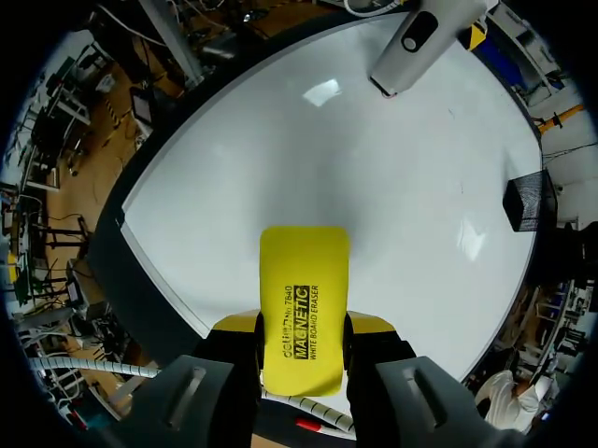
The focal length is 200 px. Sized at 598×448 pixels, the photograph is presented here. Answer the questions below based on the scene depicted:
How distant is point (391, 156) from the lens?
7.58 inches

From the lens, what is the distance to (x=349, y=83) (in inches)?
7.75

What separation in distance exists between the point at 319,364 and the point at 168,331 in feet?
0.69

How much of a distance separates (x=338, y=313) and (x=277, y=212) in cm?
12.0

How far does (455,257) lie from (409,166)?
0.411ft

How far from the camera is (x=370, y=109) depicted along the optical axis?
195 mm

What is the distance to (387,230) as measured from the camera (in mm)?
188

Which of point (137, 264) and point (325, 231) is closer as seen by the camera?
point (325, 231)

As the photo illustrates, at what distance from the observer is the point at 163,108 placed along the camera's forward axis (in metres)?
0.65

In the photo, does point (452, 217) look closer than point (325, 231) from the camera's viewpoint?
No

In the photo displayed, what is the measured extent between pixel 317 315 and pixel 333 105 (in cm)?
21.5

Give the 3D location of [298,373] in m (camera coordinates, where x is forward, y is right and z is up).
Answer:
(0.084, -0.003, -0.077)

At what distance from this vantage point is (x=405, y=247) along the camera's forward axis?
0.19 metres

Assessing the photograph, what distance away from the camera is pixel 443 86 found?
0.20 metres

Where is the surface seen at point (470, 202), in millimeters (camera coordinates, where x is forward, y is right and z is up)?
(193, 224, 35)

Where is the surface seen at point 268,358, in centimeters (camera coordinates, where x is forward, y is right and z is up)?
(8.5, -1.8, -6.8)

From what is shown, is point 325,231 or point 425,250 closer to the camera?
point 325,231

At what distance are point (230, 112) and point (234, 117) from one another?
10 mm

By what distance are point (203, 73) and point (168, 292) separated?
1.04 m

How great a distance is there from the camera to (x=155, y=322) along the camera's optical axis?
7.02 inches

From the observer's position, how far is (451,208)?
192mm
